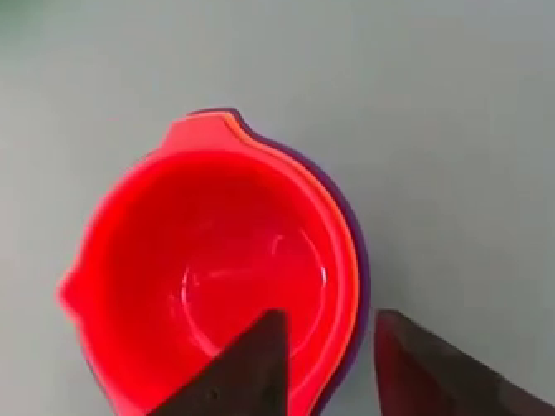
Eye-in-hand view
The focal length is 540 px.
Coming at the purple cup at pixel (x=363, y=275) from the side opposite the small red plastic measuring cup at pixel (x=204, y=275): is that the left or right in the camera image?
right
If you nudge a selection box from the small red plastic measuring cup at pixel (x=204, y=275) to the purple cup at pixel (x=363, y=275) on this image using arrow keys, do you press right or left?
right
